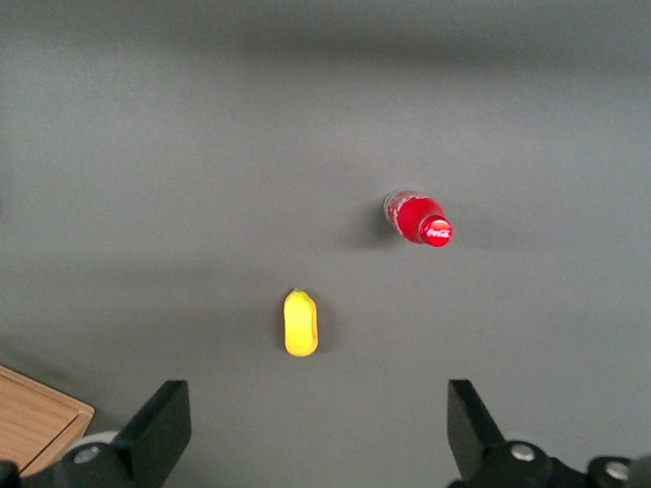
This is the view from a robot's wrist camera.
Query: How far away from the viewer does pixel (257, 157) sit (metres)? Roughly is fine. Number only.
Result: 0.58
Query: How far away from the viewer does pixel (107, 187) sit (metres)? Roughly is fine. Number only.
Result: 0.59
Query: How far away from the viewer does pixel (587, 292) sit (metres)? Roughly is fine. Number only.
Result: 0.62
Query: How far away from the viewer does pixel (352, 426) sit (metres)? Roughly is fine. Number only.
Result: 0.66
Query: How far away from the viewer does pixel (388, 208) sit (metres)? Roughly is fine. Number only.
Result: 0.56
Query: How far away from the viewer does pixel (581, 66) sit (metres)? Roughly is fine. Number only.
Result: 0.56
